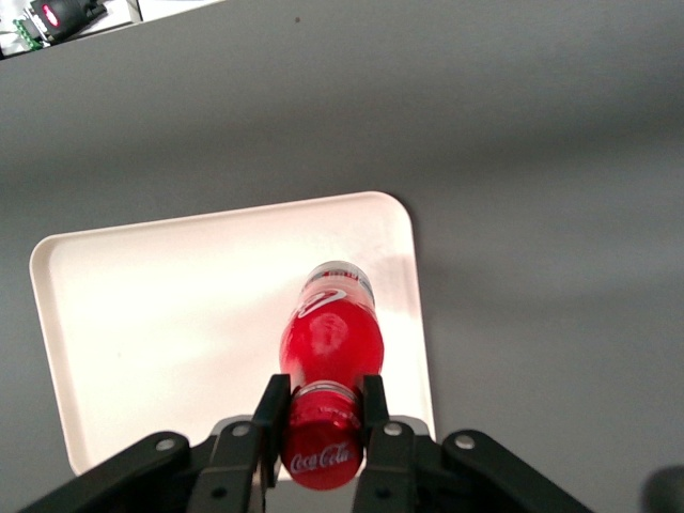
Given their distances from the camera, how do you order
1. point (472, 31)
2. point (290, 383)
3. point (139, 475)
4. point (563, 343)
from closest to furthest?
point (139, 475), point (290, 383), point (472, 31), point (563, 343)

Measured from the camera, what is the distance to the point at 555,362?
1.212ft

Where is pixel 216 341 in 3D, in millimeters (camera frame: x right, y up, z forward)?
(-125, -81, 395)

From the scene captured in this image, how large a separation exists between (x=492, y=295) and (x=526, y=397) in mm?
100

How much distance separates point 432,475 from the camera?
98mm

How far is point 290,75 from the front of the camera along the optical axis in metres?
0.362

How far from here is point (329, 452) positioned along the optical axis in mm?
123

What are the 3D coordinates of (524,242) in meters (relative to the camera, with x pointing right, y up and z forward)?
(0.155, 0.013, 0.360)

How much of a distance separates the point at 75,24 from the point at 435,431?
20.37 inches

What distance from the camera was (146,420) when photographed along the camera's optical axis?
0.411 metres

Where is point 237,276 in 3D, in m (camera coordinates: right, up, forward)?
(-0.102, -0.018, 0.386)

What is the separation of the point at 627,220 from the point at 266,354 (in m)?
0.343

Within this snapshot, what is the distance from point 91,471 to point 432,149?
12.96 inches

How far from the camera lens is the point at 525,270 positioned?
363 millimetres

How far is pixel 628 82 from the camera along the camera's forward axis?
0.338 m

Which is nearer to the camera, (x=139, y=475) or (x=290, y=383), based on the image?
(x=139, y=475)

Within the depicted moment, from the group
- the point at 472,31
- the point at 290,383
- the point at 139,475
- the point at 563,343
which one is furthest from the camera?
the point at 563,343

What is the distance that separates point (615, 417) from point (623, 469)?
5.1 centimetres

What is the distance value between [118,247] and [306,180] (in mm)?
194

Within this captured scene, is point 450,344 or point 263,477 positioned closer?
point 263,477

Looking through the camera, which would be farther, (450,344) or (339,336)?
(450,344)

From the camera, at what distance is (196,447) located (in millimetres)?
108

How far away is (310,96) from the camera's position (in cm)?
36.2
